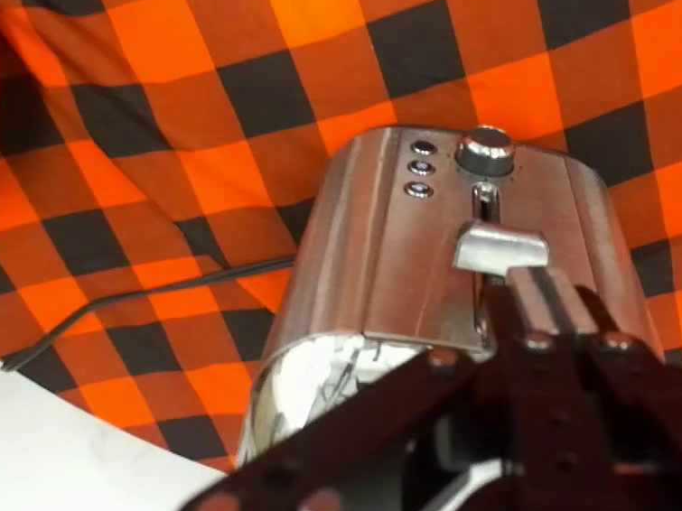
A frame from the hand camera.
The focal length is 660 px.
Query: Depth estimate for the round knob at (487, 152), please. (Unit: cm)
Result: Looks like 28.5 cm.
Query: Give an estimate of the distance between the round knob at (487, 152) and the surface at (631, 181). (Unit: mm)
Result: The distance is about 98 mm.
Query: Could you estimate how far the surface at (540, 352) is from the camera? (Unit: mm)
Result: 123 mm from the camera.
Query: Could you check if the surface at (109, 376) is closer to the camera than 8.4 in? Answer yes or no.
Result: No.
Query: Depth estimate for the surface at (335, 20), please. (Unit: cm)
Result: 31.9 cm from the camera.
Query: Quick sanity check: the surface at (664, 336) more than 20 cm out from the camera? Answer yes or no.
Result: Yes.
